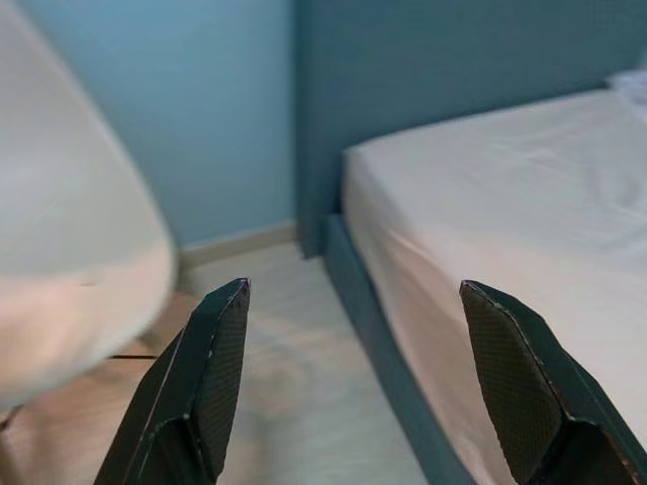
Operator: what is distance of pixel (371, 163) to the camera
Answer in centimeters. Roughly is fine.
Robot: I'd estimate 77 cm.
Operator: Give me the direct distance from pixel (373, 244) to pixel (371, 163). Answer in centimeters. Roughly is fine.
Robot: The distance is about 15 cm.
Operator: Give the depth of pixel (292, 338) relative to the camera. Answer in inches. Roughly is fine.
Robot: The camera is 37 in from pixel (292, 338).
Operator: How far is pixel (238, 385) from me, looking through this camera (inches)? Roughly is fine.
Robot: 4 in or so.
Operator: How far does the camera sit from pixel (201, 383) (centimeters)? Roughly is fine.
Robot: Estimated at 7 cm.
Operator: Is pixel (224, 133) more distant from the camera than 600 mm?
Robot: yes
